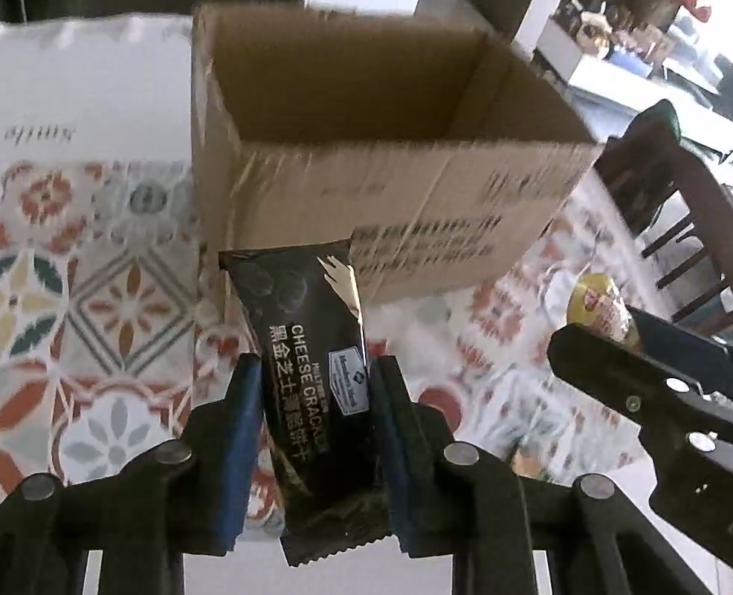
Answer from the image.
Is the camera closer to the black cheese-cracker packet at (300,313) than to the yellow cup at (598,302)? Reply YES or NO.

YES.

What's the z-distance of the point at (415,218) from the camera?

Maybe 24.2cm.

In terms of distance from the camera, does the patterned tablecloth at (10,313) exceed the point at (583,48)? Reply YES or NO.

NO.

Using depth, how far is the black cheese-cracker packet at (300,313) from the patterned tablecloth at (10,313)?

About 25.4cm.

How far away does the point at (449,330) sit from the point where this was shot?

The point at (449,330) sits about 33.6cm away.

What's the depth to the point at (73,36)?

Close to 41.5cm.

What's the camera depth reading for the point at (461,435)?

It's about 29.5cm away.

